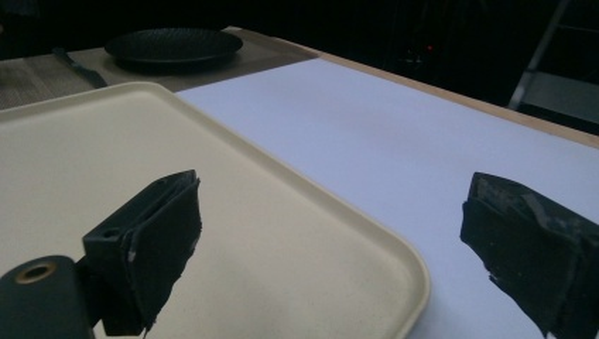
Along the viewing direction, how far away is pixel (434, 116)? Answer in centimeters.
about 37.2cm
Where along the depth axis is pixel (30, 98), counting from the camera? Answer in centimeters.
about 35.3cm
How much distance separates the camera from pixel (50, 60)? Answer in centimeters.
about 46.3cm
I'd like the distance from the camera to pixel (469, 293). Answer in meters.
about 0.179m
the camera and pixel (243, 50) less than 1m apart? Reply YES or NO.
YES
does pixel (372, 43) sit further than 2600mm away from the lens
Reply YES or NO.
NO
